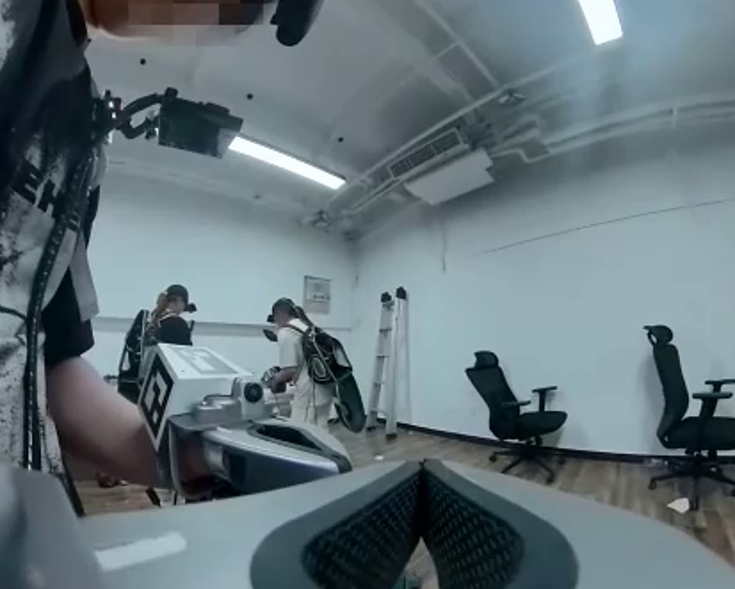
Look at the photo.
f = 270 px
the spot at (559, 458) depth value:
168 cm
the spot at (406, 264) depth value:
362 cm
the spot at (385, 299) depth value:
370 cm
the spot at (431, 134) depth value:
230 cm
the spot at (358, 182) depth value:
332 cm
